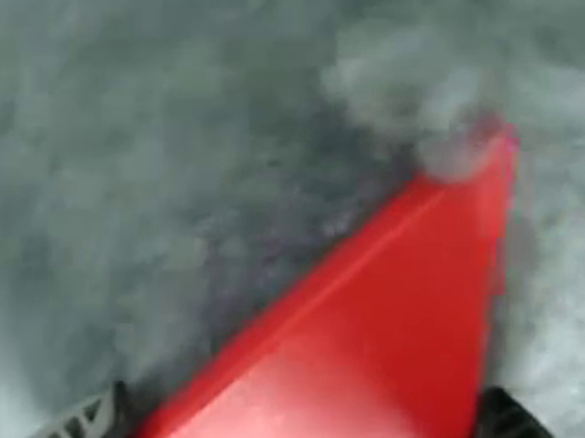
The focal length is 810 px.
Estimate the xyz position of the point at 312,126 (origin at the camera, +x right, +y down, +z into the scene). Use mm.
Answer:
(2, -12, 103)

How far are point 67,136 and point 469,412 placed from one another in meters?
0.07

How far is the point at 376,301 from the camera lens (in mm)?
109

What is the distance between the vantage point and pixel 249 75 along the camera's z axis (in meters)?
0.10

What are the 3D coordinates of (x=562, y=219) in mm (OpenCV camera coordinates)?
(35, 0, 109)

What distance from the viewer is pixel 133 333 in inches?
4.41

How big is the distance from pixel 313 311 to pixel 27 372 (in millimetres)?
42

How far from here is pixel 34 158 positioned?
4.01 inches

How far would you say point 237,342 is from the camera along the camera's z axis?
4.42 inches

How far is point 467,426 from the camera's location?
11.6cm

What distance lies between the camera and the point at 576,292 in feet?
0.37

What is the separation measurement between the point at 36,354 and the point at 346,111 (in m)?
0.06

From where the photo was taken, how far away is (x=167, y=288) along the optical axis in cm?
11.0

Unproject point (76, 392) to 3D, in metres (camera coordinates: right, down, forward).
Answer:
(-0.032, 0.025, 0.115)

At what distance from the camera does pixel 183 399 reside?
0.11 m

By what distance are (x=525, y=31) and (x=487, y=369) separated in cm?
4.7

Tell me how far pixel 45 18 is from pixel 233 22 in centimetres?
2.2
